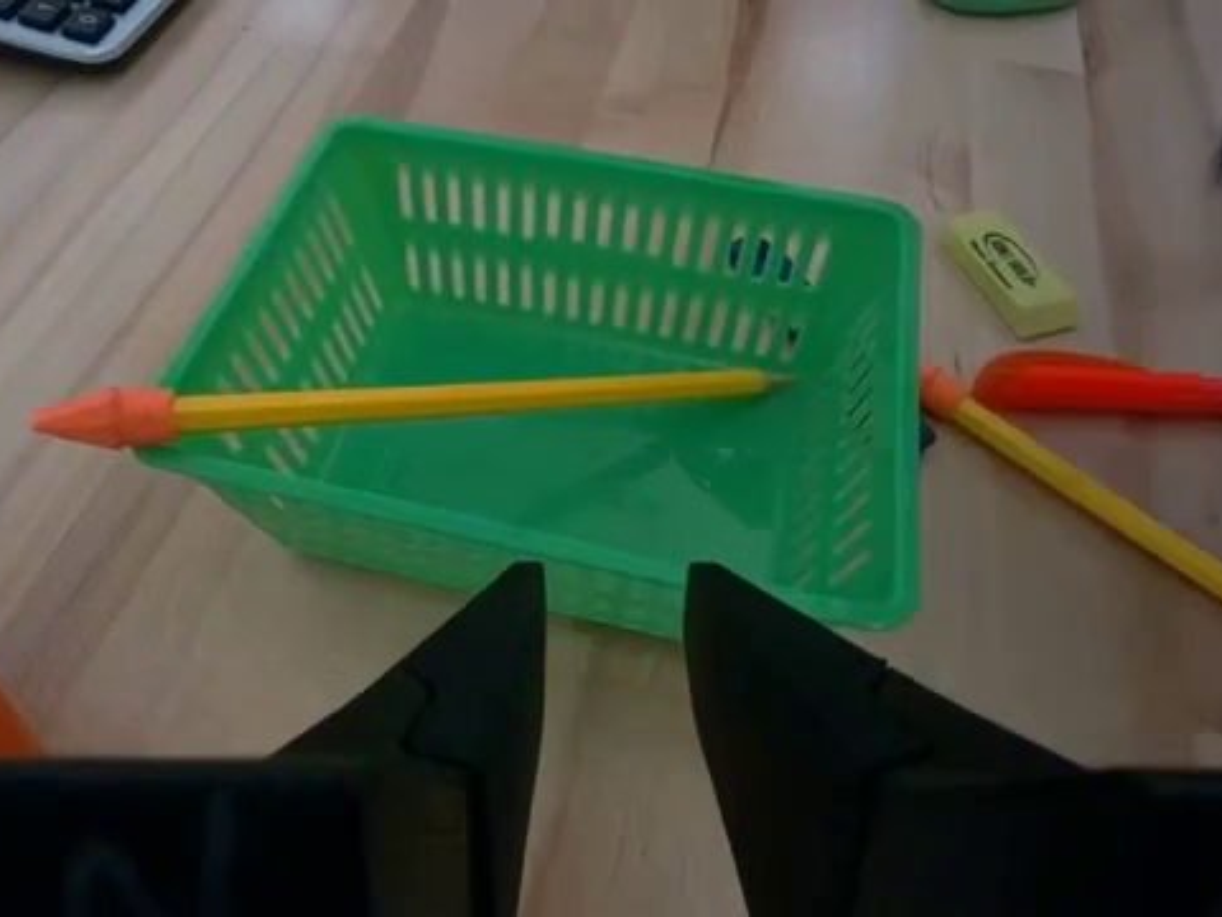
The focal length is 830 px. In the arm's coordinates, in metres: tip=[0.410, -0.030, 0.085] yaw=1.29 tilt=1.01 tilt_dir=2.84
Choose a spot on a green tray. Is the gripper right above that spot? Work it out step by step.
Green tray: at (523, 485)
Where the gripper would land: (592, 799)
Offset right in the picture: about -0.016 m
Offset up in the picture: about 0.079 m
Picture right, in the arm's axes = (cos(yaw), sin(yaw)) = (cos(1.29), sin(1.29)) = (0.277, 0.961)
Picture up, in the arm's axes = (-sin(yaw), cos(yaw)) = (-0.961, 0.277)
Move = offset right * picture right + offset up * picture up = -0.016 * (0.277, 0.961) + 0.079 * (-0.961, 0.277) = (-0.080, 0.007) m
Goal = tip + move = (0.410, -0.030) + (-0.080, 0.007) = (0.330, -0.023) m
Length of the move = sqrt((-0.080)^2 + 0.007^2) = 0.080 m
Lined up (within 0.02 m)? 0.080 >= 0.02, so no
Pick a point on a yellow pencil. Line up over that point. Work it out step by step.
Yellow pencil: at (446, 403)
Where the gripper would land: (592, 799)
Offset right in the picture: about -0.033 m
Offset up in the picture: about 0.076 m
Picture right, in the arm's axes = (cos(yaw), sin(yaw)) = (cos(1.29), sin(1.29)) = (0.277, 0.961)
Picture up, in the arm's axes = (-sin(yaw), cos(yaw)) = (-0.961, 0.277)
Move = offset right * picture right + offset up * picture up = -0.033 * (0.277, 0.961) + 0.076 * (-0.961, 0.277) = (-0.082, -0.011) m
Goal = tip + move = (0.410, -0.030) + (-0.082, -0.011) = (0.328, -0.041) m
Length of the move = sqrt((-0.082)^2 + (-0.011)^2) = 0.083 m
Lined up before moving (within 0.02 m)? 0.083 >= 0.02, so no
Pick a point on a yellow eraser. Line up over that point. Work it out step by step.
Yellow eraser: at (1006, 268)
Where the gripper would land: (592, 799)
Offset right in the picture: about 0.137 m
Offset up in the picture: about 0.157 m
Picture right, in the arm's axes = (cos(yaw), sin(yaw)) = (cos(1.29), sin(1.29)) = (0.277, 0.961)
Picture up, in the arm's axes = (-sin(yaw), cos(yaw)) = (-0.961, 0.277)
Move = offset right * picture right + offset up * picture up = 0.137 * (0.277, 0.961) + 0.157 * (-0.961, 0.277) = (-0.113, 0.175) m
Goal = tip + move = (0.410, -0.030) + (-0.113, 0.175) = (0.297, 0.145) m
Length of the move = sqrt((-0.113)^2 + 0.175^2) = 0.208 m
Lined up before moving (within 0.02 m)? 0.208 >= 0.02, so no
